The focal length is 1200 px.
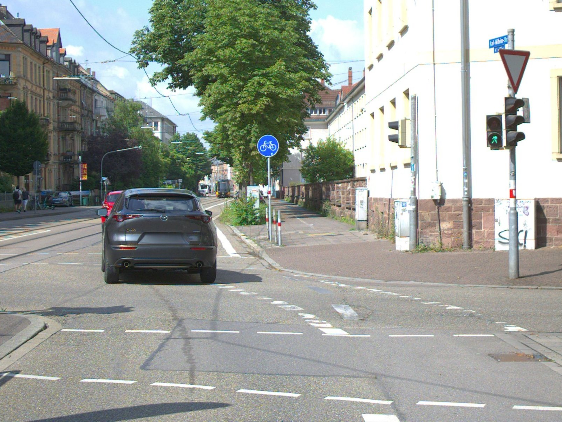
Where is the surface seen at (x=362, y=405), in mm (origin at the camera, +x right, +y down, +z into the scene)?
(602, 1431, 8914)

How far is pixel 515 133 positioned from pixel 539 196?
491cm

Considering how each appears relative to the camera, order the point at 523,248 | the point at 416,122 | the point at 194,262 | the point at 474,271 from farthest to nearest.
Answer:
the point at 416,122 > the point at 523,248 > the point at 474,271 > the point at 194,262

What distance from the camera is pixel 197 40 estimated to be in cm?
6215

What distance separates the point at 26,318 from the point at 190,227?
5154 mm

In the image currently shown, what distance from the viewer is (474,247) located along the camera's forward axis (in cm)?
2469

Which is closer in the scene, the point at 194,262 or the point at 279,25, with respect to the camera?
the point at 194,262

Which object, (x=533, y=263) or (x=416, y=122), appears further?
(x=416, y=122)

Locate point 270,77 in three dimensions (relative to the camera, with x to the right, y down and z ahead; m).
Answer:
(-0.46, -5.81, 52.75)

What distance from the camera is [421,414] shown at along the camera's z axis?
850 centimetres

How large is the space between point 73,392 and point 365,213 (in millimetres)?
32490

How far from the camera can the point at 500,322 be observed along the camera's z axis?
14.1 meters

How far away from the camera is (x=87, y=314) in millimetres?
14305

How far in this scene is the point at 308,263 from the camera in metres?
25.1

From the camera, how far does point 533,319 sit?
46.7 feet

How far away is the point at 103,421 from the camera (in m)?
8.03

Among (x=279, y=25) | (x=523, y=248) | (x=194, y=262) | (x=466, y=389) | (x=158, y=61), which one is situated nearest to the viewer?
(x=466, y=389)

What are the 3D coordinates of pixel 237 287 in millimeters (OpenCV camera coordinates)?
(-661, 1174, 18567)

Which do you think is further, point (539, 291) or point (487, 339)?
point (539, 291)

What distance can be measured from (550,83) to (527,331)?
1180 centimetres

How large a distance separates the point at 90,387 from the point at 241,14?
4484cm

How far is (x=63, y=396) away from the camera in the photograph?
893 cm

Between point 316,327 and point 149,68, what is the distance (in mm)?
50264
